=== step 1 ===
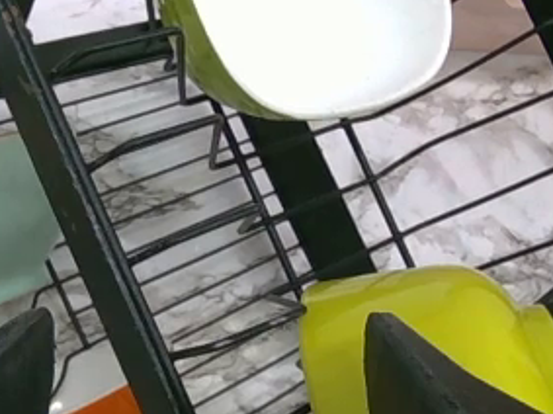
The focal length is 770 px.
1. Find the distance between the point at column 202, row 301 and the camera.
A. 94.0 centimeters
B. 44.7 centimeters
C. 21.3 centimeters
B
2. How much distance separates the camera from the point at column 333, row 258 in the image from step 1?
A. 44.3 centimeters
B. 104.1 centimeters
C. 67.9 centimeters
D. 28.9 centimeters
A
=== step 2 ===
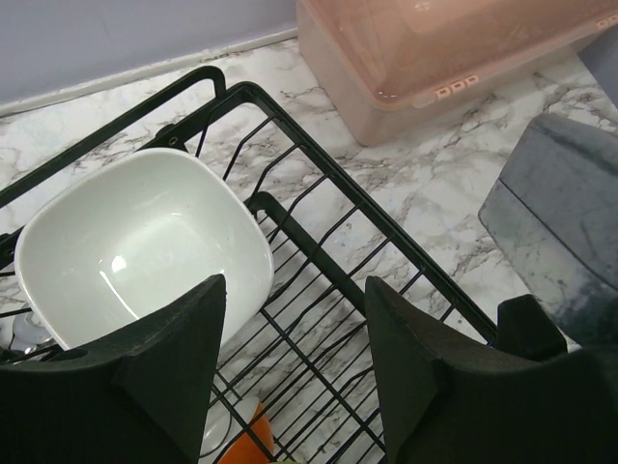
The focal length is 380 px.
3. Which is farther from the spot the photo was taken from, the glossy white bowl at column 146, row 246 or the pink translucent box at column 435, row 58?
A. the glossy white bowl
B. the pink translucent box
B
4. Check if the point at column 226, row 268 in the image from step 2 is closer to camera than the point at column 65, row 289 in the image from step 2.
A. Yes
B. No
B
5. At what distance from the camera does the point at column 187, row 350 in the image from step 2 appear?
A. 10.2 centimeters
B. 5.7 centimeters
A
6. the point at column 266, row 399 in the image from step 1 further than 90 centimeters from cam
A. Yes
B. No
B
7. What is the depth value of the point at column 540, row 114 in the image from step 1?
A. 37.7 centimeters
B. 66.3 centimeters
B
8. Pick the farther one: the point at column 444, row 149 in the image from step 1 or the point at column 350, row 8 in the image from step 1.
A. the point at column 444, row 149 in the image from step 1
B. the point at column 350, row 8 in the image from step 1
A
